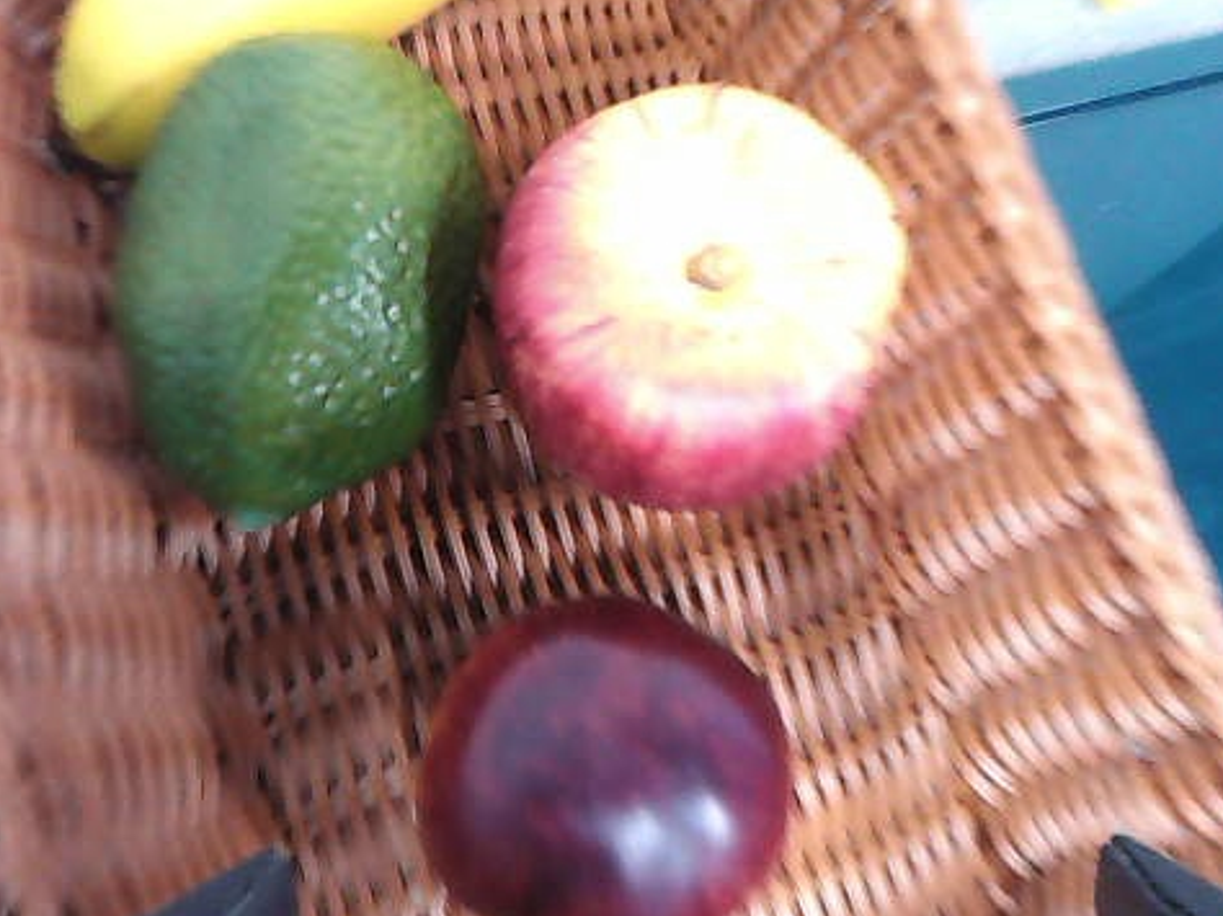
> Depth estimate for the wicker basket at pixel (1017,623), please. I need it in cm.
22.3 cm
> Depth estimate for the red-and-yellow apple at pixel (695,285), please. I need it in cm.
18.4 cm
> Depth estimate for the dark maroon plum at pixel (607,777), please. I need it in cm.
17.0 cm
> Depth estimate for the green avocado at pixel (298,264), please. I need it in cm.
18.6 cm
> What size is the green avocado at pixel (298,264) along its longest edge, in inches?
3.2 in
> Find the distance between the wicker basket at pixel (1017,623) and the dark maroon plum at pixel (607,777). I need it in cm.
9.3 cm
